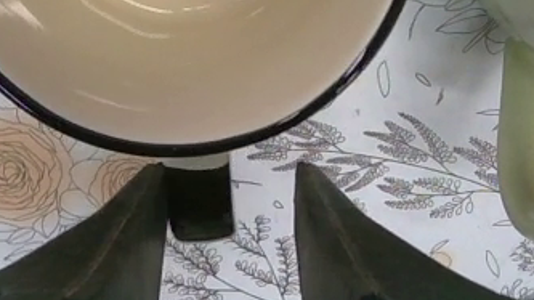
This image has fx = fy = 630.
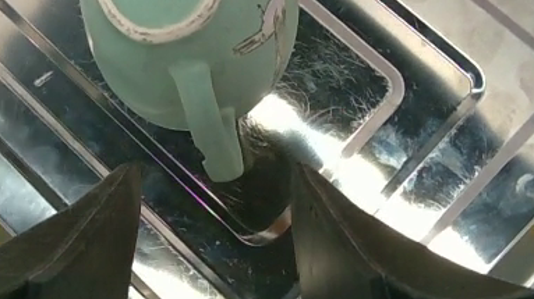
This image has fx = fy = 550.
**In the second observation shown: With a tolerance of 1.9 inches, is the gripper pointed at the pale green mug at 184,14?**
Yes

